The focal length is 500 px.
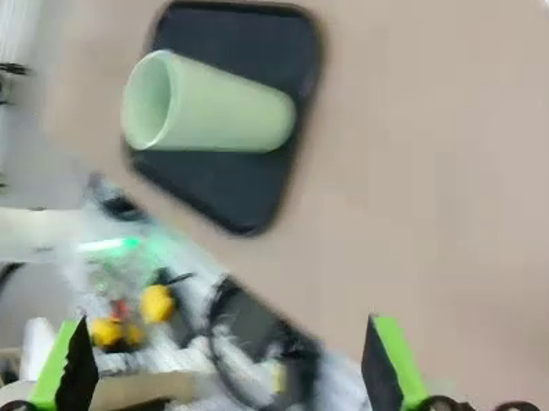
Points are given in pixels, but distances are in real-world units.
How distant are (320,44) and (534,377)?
14.62 inches

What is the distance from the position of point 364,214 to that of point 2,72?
4.093 metres

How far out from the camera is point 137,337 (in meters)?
0.973

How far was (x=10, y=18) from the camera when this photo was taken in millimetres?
3575

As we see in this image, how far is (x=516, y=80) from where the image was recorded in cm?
36.1

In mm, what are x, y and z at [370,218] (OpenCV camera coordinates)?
(89, 12, 459)

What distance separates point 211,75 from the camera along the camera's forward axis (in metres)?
0.443

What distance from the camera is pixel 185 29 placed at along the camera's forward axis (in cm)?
67.0

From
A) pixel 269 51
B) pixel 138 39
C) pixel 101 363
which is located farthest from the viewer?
pixel 101 363

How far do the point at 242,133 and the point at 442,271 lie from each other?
22.7 centimetres

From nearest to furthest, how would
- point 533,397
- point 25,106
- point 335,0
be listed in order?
1. point 533,397
2. point 335,0
3. point 25,106

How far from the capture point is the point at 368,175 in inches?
18.17

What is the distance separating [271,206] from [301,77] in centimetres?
14.1

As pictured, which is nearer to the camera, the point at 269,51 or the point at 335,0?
the point at 335,0

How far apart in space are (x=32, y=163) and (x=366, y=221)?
11.446 feet

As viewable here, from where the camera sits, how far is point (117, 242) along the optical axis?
0.982 m

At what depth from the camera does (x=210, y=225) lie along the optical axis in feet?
2.017

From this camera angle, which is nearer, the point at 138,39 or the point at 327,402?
the point at 327,402

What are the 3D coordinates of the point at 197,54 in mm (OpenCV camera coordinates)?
(-101, -203, 648)

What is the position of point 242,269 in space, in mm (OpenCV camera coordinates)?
(-37, 74, 575)

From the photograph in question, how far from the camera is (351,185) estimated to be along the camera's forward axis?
18.71 inches

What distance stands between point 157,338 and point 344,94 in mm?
650

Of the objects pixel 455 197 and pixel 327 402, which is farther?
pixel 327 402
